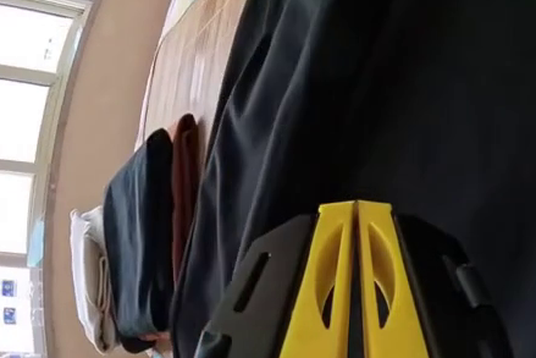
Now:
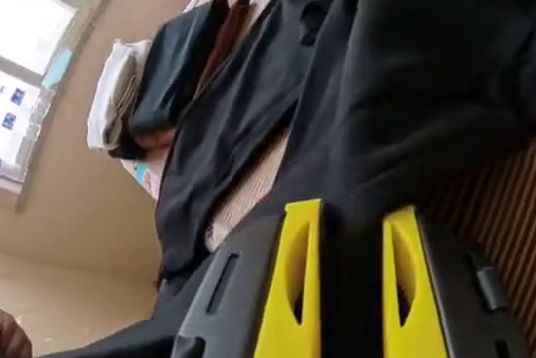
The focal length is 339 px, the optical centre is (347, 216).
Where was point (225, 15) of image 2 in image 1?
[170, 154]
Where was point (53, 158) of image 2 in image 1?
[67, 337]
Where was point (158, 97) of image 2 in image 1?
[133, 295]
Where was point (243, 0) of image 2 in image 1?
[186, 124]
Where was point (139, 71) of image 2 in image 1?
[104, 255]
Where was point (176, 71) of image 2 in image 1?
[140, 255]
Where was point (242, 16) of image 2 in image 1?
[192, 144]
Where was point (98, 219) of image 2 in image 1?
out of view
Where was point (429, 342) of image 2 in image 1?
moved
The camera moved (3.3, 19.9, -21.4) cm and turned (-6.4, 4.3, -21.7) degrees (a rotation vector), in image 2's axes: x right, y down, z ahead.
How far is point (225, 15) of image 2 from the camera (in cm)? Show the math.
In image 1: (170, 154)
Lens distortion: too large to triangulate
Depth ≈ 69.7 cm
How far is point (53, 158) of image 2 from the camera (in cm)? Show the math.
In image 1: (67, 337)
Lens distortion: too large to triangulate
Depth ≈ 126.1 cm
